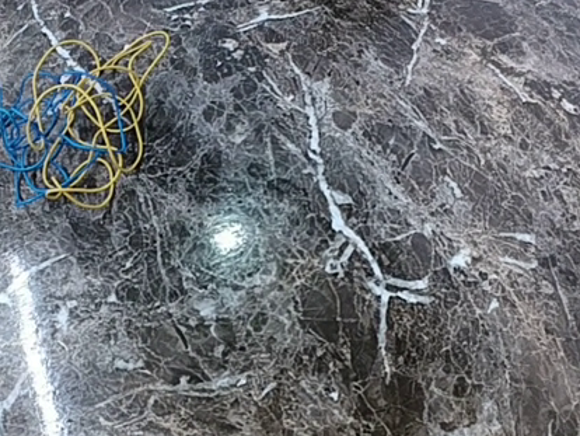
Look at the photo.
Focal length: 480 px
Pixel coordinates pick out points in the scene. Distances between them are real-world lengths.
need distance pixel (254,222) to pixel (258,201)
roughly 0.014 m
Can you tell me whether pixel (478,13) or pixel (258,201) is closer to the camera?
pixel (258,201)
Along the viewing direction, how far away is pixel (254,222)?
roughly 0.263 m
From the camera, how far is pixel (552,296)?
roughly 0.236 m
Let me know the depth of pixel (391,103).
roughly 0.307 m
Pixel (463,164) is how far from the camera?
roughly 0.281 m
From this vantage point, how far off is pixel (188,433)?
roughly 0.206 m
